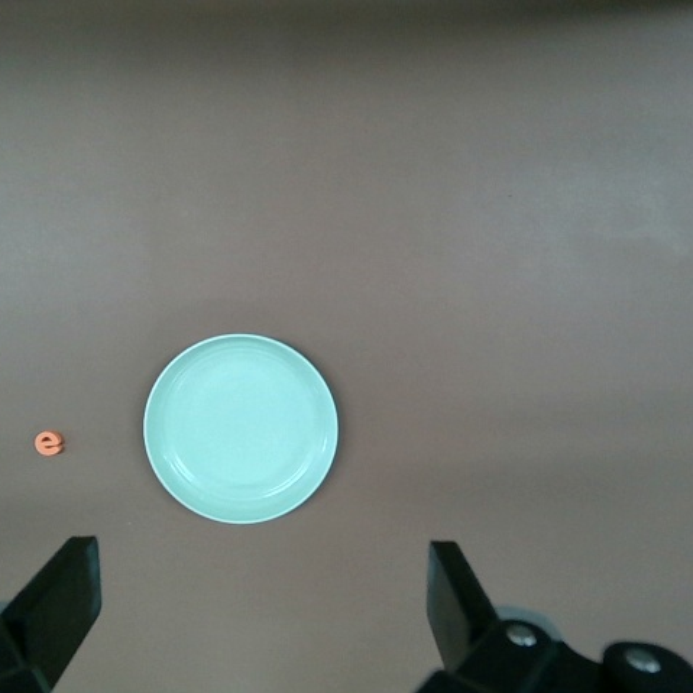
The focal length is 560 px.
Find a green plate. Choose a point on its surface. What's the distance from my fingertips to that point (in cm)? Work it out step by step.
Where the fingertips would meet: at (269, 553), depth ≈ 16.4 cm
Green plate: at (239, 413), depth ≈ 59.3 cm
Ahead = object depth − fingertip depth = 59.3 − 16.4 = 42.9 cm
Right of the fingertips ≈ -5.9 cm
Down from the fingertips ≈ 0.7 cm
Straight-line distance = √(ahead² + right² + down²) = √(42.9² + (-5.9)² + 0.7²) = 43.3 cm
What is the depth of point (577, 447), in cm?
60.4
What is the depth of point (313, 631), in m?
0.62
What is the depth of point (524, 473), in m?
0.61
